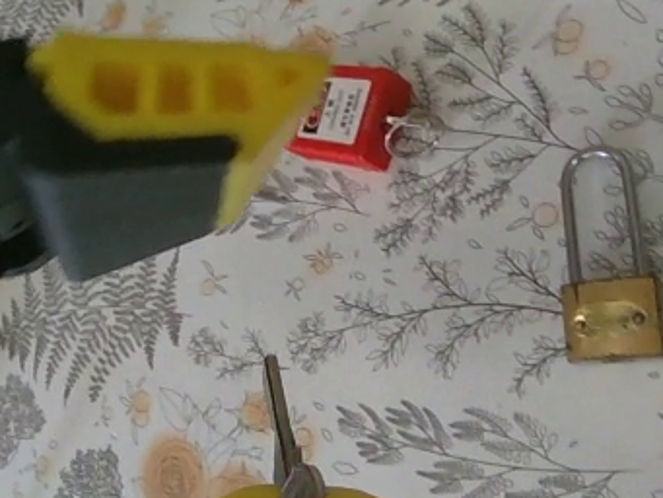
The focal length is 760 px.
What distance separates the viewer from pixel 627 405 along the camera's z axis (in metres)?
0.248

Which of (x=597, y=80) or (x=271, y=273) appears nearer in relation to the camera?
(x=597, y=80)

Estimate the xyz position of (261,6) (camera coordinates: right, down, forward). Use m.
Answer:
(-0.035, -0.120, 0.373)

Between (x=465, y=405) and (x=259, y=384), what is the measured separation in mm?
95

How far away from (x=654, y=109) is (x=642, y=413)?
0.330 ft

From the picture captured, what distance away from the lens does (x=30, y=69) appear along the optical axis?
0.386ft

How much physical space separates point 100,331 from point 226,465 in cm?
11.1

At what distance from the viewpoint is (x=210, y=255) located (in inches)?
14.18

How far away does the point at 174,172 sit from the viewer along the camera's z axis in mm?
125

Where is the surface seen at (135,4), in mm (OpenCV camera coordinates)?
(-114, -141, 431)

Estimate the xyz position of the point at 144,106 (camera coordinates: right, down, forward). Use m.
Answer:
(-0.031, -0.024, 0.126)

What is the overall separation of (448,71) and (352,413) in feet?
0.466

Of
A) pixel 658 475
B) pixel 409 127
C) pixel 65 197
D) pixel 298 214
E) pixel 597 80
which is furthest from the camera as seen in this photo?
pixel 298 214

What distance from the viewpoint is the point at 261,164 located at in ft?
0.456

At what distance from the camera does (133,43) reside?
5.03 inches

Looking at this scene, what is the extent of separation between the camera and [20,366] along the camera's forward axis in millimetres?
426

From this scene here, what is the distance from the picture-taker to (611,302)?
246mm

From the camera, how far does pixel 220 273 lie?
1.163ft

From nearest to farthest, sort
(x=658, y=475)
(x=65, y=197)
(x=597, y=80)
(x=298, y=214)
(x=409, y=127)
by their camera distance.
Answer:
1. (x=65, y=197)
2. (x=658, y=475)
3. (x=597, y=80)
4. (x=409, y=127)
5. (x=298, y=214)

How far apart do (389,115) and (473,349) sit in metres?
0.097

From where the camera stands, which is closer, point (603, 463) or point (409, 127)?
point (603, 463)

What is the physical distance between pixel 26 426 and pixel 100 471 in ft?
0.221

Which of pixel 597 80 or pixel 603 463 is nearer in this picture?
pixel 603 463
